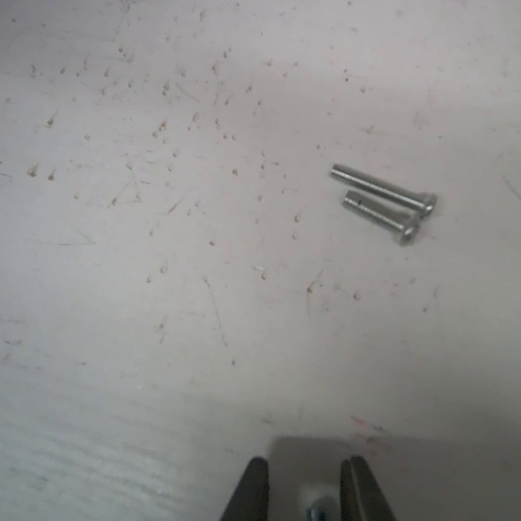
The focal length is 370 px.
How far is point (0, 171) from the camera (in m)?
0.119
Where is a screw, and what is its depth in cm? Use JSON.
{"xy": [416, 201], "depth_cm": 10.9}
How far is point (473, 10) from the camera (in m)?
0.128
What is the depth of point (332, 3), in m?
0.130
